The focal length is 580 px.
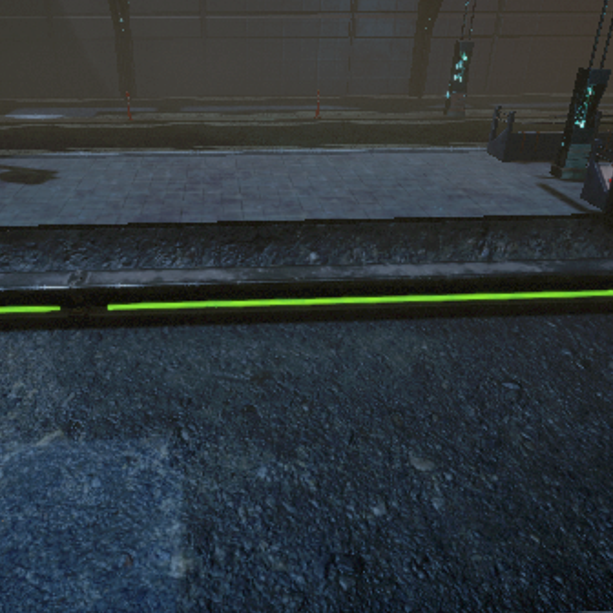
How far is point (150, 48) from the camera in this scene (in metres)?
22.7

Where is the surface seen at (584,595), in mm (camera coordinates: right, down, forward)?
(2622, 2751, 6039)

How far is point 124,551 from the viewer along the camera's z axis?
6008 millimetres

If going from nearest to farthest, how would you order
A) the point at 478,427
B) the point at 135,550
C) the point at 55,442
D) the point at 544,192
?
the point at 135,550 → the point at 55,442 → the point at 478,427 → the point at 544,192

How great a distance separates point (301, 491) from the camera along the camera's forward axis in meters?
6.90

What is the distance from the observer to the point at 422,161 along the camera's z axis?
51.5 ft

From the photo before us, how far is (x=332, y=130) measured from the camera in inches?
738

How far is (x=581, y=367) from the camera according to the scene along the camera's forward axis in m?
9.48

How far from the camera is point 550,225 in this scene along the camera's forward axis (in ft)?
40.5

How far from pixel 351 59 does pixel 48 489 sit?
22.1m

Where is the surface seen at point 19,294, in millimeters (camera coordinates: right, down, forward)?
(-4835, -210, 9342)

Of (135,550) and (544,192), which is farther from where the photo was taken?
(544,192)

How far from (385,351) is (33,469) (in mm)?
5444

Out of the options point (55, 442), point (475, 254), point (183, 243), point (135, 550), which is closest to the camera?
point (135, 550)

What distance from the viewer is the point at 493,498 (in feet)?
23.0

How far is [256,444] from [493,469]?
2.90 meters

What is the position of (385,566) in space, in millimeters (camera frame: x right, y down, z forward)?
(762, 2602, 6130)

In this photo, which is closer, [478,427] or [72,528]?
[72,528]

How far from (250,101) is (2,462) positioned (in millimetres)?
19264

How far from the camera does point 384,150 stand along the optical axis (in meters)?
16.6

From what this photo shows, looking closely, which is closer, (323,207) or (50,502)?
(50,502)

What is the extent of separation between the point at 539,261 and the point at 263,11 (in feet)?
55.4

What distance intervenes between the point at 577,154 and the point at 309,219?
7.03 m
